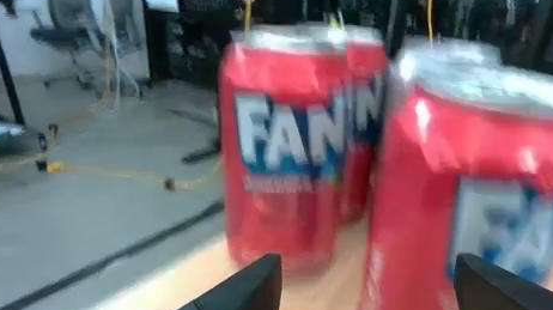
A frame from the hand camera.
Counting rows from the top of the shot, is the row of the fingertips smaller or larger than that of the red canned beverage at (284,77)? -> The row number is larger for the fingertips.
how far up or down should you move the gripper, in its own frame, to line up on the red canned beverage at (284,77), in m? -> The gripper should go 0.049 meters up.
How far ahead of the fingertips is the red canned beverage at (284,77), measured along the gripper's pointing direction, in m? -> Estimated 0.075 meters.
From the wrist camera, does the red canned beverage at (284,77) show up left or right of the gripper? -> I'm going with left.
